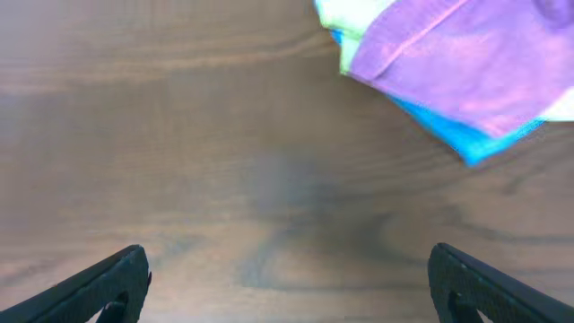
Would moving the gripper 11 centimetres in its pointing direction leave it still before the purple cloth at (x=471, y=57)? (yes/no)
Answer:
Yes
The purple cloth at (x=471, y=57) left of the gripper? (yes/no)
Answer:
No
